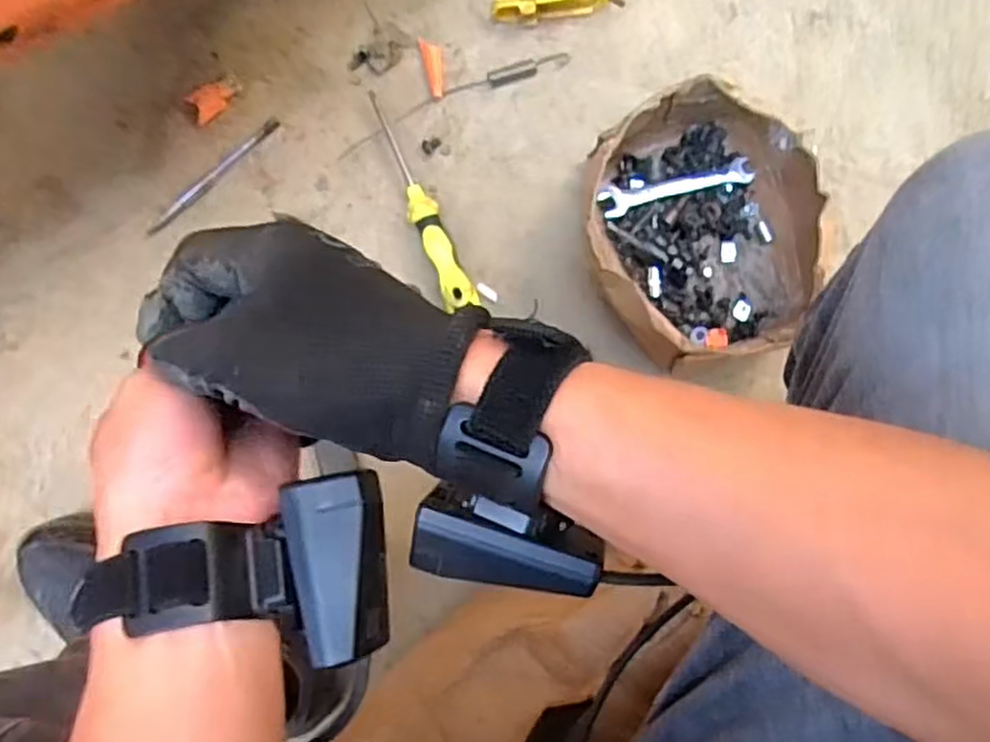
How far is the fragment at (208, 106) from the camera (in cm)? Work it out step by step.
Edges: (192, 113), (234, 85)
True size ≈ 4.1 cm
Size in the image = √((234 − 192)² + (113 − 85)²) = 50 px
Focal length ≈ 730 px
Distance from the camera = focal length × true size ÷ size in the image = 730 × 4.1 ÷ 50 = 59.9 cm
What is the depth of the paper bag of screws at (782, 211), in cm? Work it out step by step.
Edges: (704, 74), (704, 366)
True size ≈ 23.4 cm
Size in the image = 366 − 74 = 292 px
Distance from the camera = focal length × true size ÷ size in the image = 730 × 23.4 ÷ 292 = 58.5 cm
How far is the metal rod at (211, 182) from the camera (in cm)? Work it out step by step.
Edges: (146, 234), (279, 121)
True size ≈ 14.3 cm
Size in the image = √((279 − 146)² + (234 − 121)²) = 175 px
Distance from the camera = focal length × true size ÷ size in the image = 730 × 14.3 ÷ 175 = 59.7 cm
